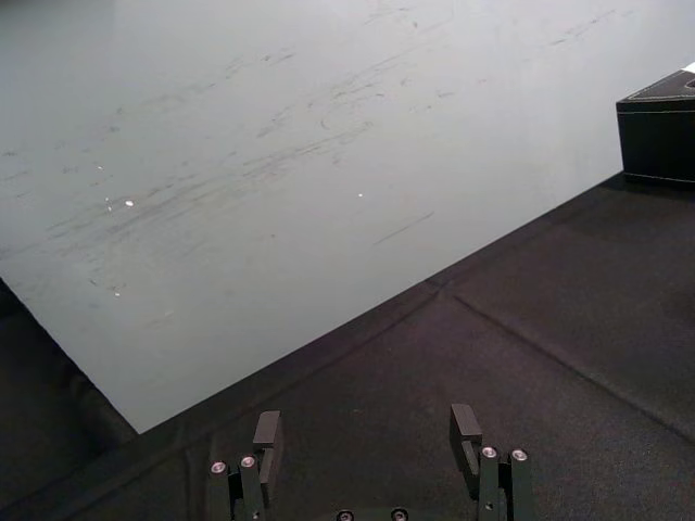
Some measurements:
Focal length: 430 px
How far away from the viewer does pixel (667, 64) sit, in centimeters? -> 83.1
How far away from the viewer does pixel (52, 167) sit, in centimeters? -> 58.5
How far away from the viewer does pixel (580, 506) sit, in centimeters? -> 24.9
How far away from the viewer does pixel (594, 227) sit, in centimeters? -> 53.3
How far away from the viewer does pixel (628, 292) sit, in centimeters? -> 39.7
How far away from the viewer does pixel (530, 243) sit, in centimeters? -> 57.6
